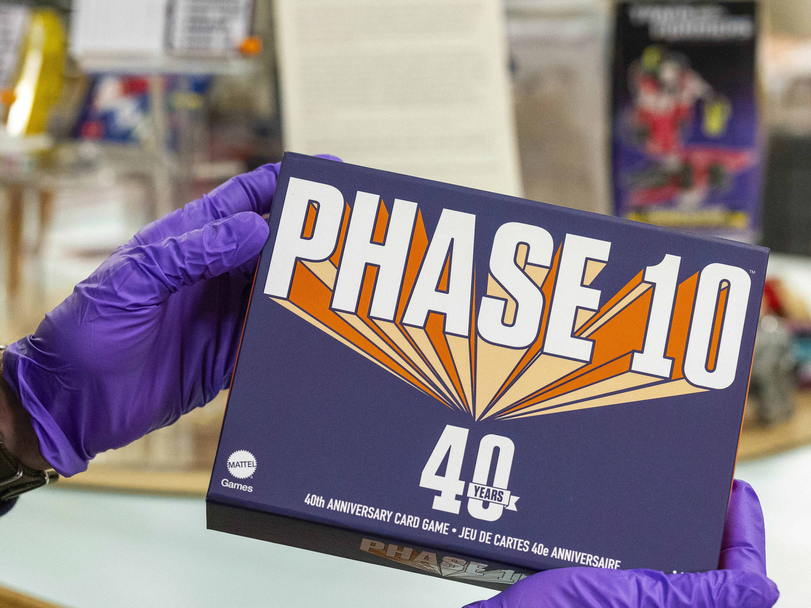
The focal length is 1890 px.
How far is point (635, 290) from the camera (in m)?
0.777
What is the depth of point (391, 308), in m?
0.786
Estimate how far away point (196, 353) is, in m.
0.872
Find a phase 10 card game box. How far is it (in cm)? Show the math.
Location: (483, 381)
Endpoints: (239, 365), (742, 397)
Size in the image = √((742 − 239)² + (397 − 365)²) = 504 px
Actual size ≈ 20.7 cm
Distance = focal length × actual size / size in the image = 1890 × 20.7 / 504 = 77.6 cm
